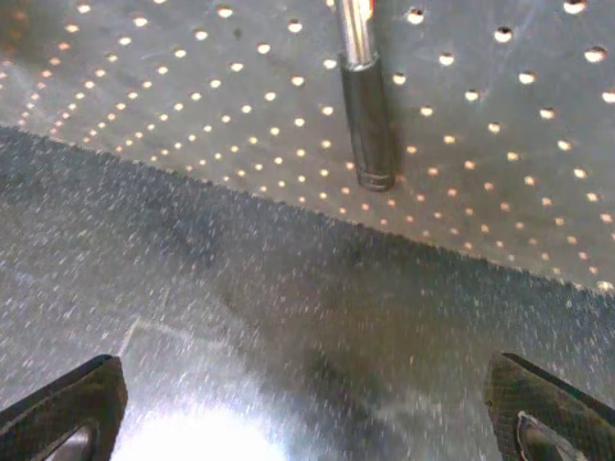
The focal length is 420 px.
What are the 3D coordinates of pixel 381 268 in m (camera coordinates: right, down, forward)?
(0.045, 0.023, 0.259)

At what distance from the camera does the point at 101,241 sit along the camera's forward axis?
0.273 meters

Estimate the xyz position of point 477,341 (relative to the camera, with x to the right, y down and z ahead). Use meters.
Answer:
(0.099, 0.064, 0.243)

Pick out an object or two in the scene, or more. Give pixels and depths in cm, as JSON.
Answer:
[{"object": "worktop", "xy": [154, 256], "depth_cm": 26.8}, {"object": "pegboard", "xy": [564, 167], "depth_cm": 16.4}, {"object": "hammer", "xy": [364, 95], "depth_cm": 15.4}]

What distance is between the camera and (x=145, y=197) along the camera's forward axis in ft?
0.923

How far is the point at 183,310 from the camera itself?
25.6cm

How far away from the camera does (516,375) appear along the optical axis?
8.6cm

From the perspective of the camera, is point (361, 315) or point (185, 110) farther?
point (361, 315)

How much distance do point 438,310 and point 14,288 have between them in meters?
0.266

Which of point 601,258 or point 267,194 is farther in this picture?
point 267,194

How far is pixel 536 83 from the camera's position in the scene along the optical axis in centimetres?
13.5

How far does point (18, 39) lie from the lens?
0.669ft

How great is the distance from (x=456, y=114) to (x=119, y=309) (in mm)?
219

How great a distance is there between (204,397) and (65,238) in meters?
0.140

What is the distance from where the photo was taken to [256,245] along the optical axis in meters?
0.267

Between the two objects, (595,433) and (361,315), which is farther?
(361,315)

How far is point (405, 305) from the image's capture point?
25.1cm

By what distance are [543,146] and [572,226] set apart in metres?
0.061
